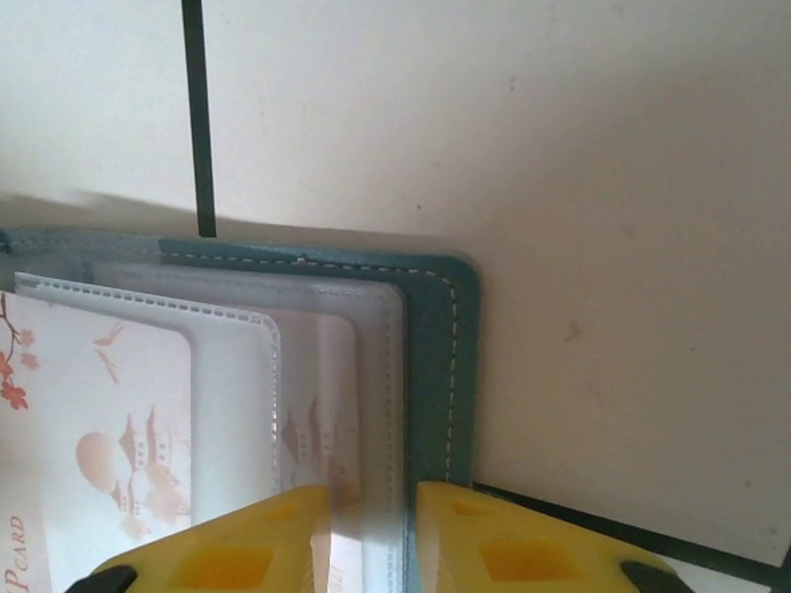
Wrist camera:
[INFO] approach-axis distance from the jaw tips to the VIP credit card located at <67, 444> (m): 0.018
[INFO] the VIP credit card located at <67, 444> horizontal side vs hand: left
